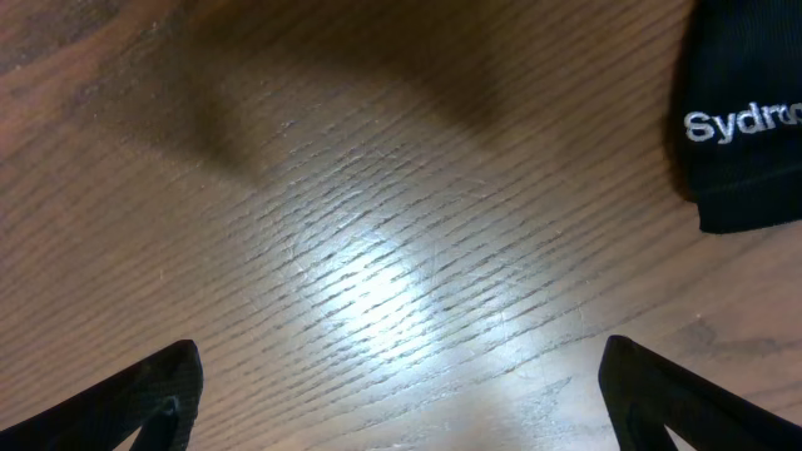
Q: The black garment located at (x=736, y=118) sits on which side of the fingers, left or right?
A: Right.
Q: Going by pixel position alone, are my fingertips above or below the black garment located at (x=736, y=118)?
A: In the image, the fingertips are below the black garment located at (x=736, y=118).
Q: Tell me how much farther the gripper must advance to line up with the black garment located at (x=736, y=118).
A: Around 5.1 cm to go.
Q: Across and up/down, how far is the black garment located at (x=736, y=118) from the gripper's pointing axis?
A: The gripper should go 10.1 cm right and 5.0 cm up.
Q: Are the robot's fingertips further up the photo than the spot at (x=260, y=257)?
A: No.
